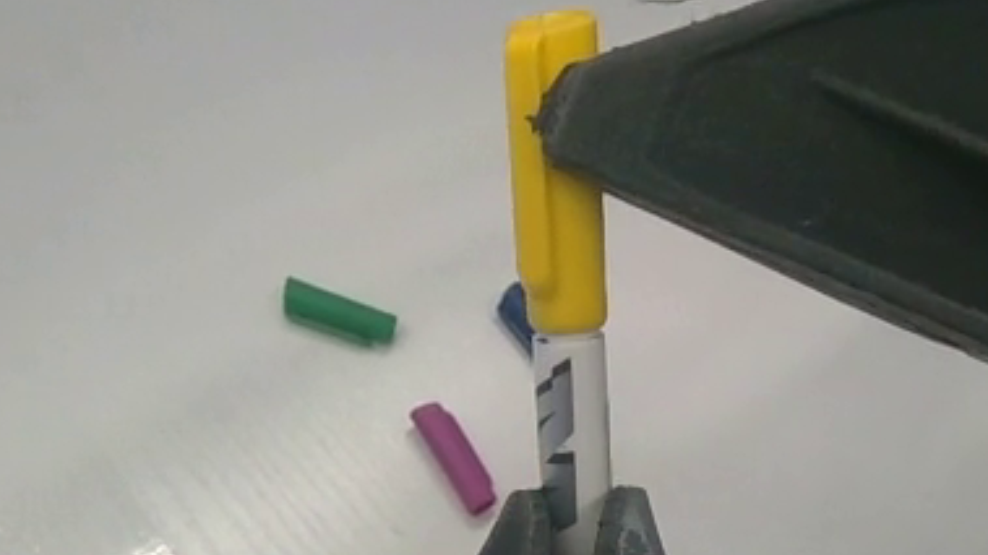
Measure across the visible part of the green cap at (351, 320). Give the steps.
Actual size ~ 4.0 cm
Edges: (284, 295), (391, 336)
Apparent size = sqrt((391 - 284)**2 + (336 - 295)**2) = 115 px
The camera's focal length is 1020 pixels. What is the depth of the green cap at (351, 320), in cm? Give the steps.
Distance from the camera = focal length * actual size / apparent size = 1020 * 4.0 / 115 = 35.5 cm
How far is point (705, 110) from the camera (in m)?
0.130
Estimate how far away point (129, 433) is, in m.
0.324
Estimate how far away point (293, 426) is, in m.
0.343
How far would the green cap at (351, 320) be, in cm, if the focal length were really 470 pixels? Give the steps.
Distance from the camera = focal length * actual size / apparent size = 470 * 4.0 / 115 = 16.3 cm
